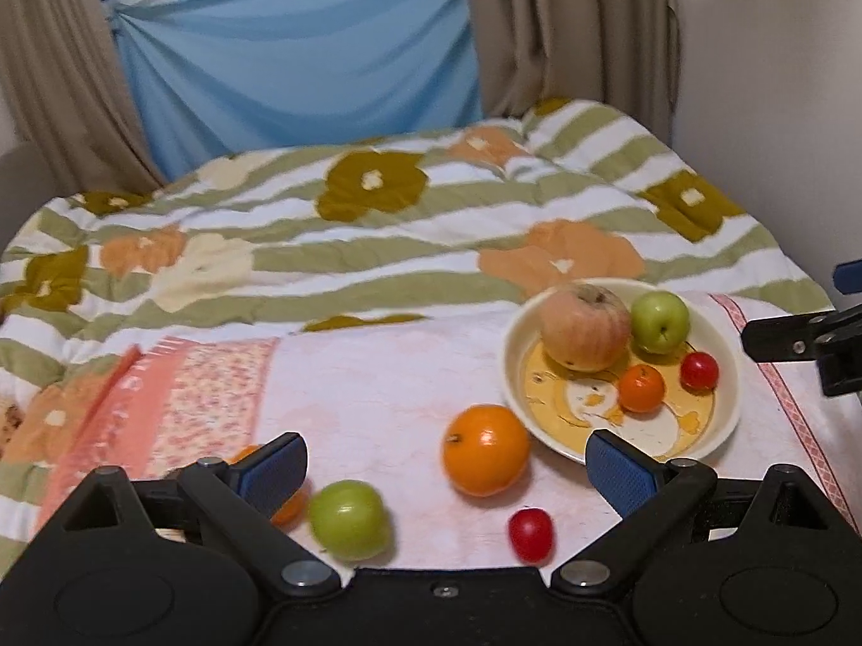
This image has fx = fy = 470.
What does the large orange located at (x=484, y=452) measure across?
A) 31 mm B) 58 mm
B
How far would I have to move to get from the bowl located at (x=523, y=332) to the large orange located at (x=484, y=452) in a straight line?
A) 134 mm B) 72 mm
A
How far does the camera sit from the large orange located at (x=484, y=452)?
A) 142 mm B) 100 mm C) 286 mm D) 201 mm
C
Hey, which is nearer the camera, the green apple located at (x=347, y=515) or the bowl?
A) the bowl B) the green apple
B
